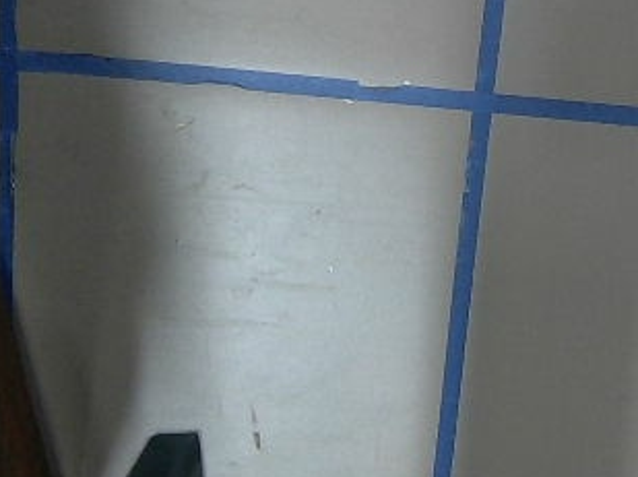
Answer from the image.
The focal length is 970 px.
How far does the camera sit from point (x=215, y=453)?
A. 0.530 m
B. 0.265 m
A.
what depth is point (x=319, y=42) at
A. 0.915 m
B. 0.475 m
C. 1.763 m
D. 3.397 m
B.
Say the depth of point (x=230, y=440).
A. 0.528 m
B. 1.113 m
C. 1.617 m
D. 0.766 m
A.
Taking depth into account, what's the distance between point (x=230, y=440) and point (x=215, y=453)?
0.011 m
